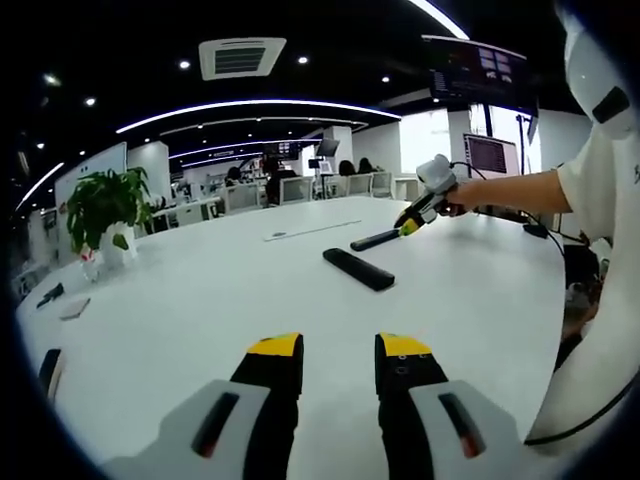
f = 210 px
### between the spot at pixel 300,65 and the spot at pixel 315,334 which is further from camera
The spot at pixel 300,65 is deeper.

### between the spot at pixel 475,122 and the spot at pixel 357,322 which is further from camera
The spot at pixel 475,122 is deeper.

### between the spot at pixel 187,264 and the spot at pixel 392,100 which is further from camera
The spot at pixel 392,100 is deeper.

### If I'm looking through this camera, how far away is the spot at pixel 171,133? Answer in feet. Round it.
12 ft, roughly.

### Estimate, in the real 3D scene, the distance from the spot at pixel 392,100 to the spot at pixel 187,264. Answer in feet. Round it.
approx 16 ft

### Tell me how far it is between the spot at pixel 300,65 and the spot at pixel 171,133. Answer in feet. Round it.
roughly 13 ft

